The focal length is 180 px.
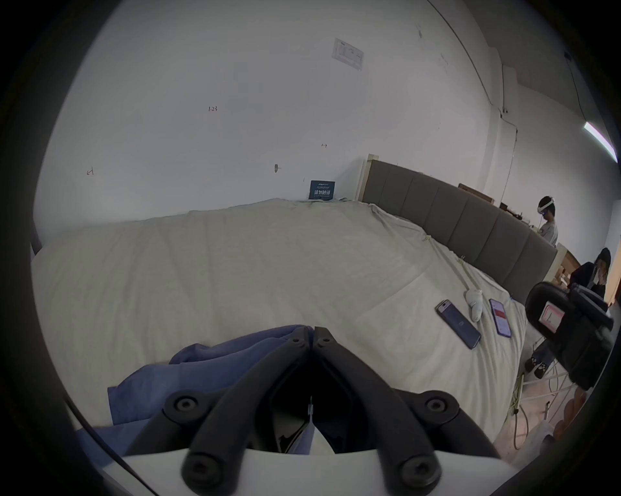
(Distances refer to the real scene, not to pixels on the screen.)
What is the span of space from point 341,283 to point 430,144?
1.88 m

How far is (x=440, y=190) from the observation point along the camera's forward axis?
27.52 inches

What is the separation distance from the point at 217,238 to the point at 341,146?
89.7cm

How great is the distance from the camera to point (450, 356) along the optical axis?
0.28 metres

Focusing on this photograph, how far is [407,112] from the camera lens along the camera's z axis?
1.08m

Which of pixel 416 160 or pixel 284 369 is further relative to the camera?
pixel 416 160

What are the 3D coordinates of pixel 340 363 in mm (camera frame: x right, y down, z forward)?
(13, 51, 71)

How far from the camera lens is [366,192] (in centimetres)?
111.8

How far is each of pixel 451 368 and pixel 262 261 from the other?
52.5cm

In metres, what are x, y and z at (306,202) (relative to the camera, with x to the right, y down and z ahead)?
(-0.023, -0.246, 0.958)

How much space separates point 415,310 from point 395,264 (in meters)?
0.19

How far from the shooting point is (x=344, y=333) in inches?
12.72

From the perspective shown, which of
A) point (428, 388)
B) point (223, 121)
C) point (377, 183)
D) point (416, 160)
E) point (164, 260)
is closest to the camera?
point (428, 388)

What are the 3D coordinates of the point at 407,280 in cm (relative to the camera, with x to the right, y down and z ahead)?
(28.8, 9.3, 49.4)

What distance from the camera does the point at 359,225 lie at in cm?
77.6

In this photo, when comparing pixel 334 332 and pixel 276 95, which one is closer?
pixel 334 332

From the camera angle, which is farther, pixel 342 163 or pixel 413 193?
pixel 342 163

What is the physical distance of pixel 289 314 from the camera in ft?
1.12

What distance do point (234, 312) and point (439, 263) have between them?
2.322ft

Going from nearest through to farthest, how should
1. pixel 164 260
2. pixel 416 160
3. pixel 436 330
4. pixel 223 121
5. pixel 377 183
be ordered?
pixel 436 330, pixel 164 260, pixel 223 121, pixel 377 183, pixel 416 160

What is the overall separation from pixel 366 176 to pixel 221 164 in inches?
34.45

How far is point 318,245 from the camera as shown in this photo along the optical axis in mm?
583

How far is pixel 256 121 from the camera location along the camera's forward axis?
709 millimetres
